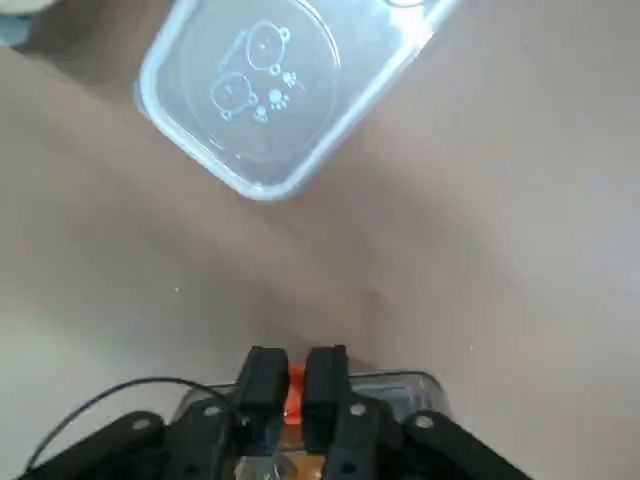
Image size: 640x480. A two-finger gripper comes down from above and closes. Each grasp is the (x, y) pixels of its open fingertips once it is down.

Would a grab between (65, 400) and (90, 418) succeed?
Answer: Yes

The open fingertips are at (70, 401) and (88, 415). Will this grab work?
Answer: Yes

